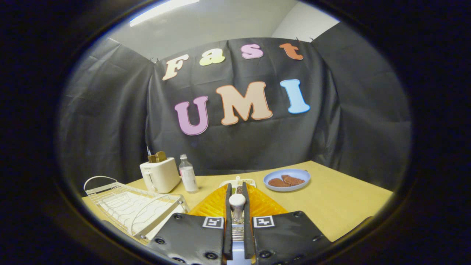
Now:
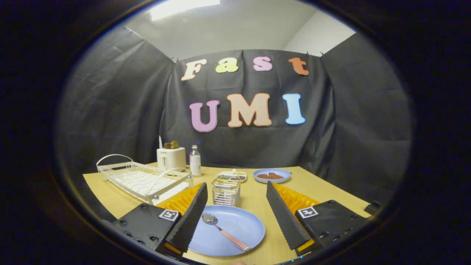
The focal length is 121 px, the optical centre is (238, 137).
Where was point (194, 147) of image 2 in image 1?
[183, 157]
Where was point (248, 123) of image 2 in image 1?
[245, 117]
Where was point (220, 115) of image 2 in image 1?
[211, 112]
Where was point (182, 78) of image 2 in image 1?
[163, 77]
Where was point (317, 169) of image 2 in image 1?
[330, 161]
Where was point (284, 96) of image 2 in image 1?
[281, 83]
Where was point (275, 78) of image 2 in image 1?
[269, 65]
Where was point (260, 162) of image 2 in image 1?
[265, 161]
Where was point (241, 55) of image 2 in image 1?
[226, 44]
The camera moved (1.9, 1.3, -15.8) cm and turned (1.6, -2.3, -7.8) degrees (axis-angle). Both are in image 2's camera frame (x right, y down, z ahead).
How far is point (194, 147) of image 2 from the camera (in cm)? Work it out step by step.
Same point in image 1: (183, 157)
Lens distortion: too large to triangulate
Estimated depth ≈ 62.8 cm
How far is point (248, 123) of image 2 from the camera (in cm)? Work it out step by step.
Same point in image 1: (245, 117)
Lens distortion: small
Corrected for the turn = (245, 117) rotated by (-1.6, 2.3, 7.8) degrees = (252, 122)
Shift in x = 252 - 248 = 4 px, too small to triangulate
Estimated depth ≈ 97.5 cm
